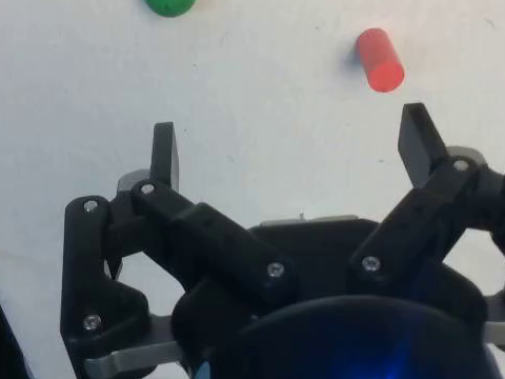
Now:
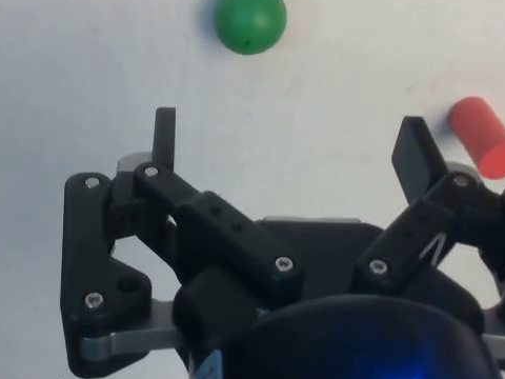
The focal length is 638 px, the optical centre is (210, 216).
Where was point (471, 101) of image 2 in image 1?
[373, 33]
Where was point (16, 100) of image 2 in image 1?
[17, 75]
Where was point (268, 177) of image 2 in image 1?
[222, 115]
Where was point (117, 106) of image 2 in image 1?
[92, 71]
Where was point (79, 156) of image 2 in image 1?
[72, 114]
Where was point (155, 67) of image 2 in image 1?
[113, 37]
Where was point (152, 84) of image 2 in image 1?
[114, 50]
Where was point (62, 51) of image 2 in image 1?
[42, 33]
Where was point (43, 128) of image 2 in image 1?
[41, 95]
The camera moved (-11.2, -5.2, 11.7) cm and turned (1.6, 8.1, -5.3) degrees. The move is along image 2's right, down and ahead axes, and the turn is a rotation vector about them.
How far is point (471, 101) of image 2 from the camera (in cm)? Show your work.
In image 1: (373, 33)
Lens distortion: small
With the camera's turn undone = (373, 33) rotated by (-1.6, -8.1, 5.3) degrees = (294, 68)
Disparity in x = 294 - 471 = -177 px
Pixels from centre = 294 - 210 = 84 px
Depth = (focal length · move right - pixels from centre · move ahead) / disparity = (638 · (-11.2) - 84 · 11.7) / (-177) = (-7145.6 - 982.8) / (-177) = -8128.4 / (-177) = 45.9 cm
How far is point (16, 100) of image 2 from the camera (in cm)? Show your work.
In image 1: (17, 75)
Lens distortion: small
With the camera's turn undone = (17, 75) rotated by (-1.6, -8.1, 5.3) degrees = (-71, 64)
Disparity in x = -71 - 16 = -87 px
Pixels from centre = -71 - 210 = -281 px
Depth = (focal length · move right - pixels from centre · move ahead) / disparity = (638 · (-11.2) - (-281) · 11.7) / (-87) = (-7145.6 - (-3287.7)) / (-87) = -3857.9 / (-87) = 44.3 cm
